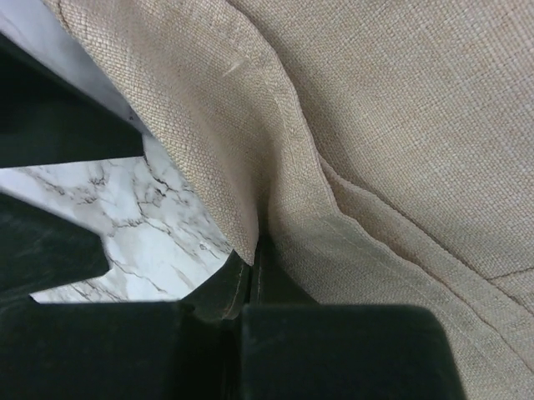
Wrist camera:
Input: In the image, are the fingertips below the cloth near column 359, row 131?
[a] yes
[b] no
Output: a
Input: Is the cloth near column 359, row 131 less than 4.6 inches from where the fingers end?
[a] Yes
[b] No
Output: a
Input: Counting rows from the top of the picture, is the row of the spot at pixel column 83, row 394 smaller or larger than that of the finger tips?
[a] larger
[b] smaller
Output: a
